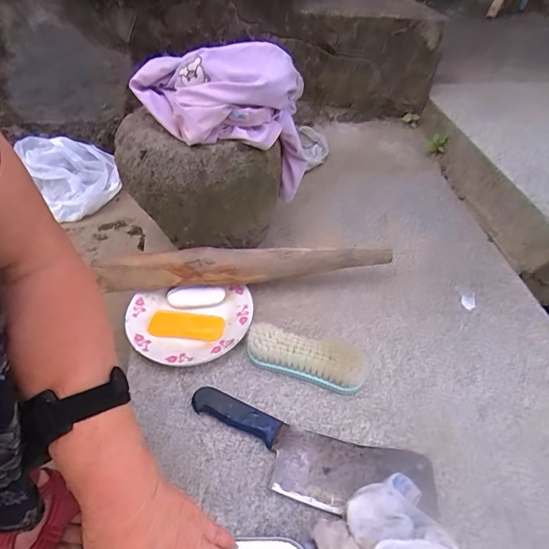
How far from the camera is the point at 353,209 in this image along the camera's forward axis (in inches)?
30.28

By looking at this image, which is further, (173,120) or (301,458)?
(173,120)

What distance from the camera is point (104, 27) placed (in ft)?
2.550

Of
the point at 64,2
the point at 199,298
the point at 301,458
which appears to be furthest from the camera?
the point at 64,2

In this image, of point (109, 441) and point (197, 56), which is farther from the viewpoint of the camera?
point (197, 56)

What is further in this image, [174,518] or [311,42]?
[311,42]

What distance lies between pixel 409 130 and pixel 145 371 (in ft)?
2.651

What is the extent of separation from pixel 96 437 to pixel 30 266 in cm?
13.9

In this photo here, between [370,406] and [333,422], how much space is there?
5.2 cm

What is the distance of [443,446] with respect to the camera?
1.507 ft

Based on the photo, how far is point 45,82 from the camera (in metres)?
0.828

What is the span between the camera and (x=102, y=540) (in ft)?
1.000

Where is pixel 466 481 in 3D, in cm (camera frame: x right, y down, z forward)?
(20.7, 22.4, 43.2)

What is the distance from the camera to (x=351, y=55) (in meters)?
0.832

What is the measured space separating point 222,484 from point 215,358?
0.496 feet

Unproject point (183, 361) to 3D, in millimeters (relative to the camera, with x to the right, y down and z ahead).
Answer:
(-116, 111, 510)

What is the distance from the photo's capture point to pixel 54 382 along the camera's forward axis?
29.8 cm

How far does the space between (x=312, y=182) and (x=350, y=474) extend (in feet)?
1.897

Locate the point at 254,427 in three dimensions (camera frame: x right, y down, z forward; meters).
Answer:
(-0.023, 0.174, 0.455)

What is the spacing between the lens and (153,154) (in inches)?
19.74

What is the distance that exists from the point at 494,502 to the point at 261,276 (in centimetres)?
37.4

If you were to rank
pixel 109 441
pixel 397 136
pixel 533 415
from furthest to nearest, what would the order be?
1. pixel 397 136
2. pixel 533 415
3. pixel 109 441

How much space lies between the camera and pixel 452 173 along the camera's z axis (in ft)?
2.735
